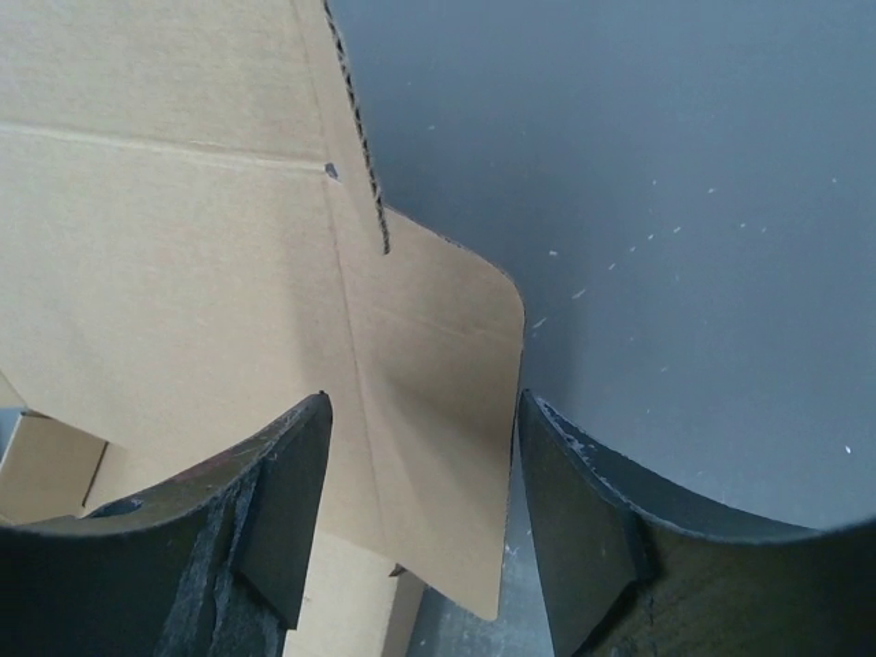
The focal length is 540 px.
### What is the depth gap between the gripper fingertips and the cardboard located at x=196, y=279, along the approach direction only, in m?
Around 0.050 meters forward.

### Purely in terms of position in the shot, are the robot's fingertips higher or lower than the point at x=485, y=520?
In the shot, the robot's fingertips appear higher than the point at x=485, y=520.

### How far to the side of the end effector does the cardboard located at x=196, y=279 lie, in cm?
Approximately 7.8 centimeters to the left.

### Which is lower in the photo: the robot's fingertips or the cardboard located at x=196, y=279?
The robot's fingertips are lower in the photo.

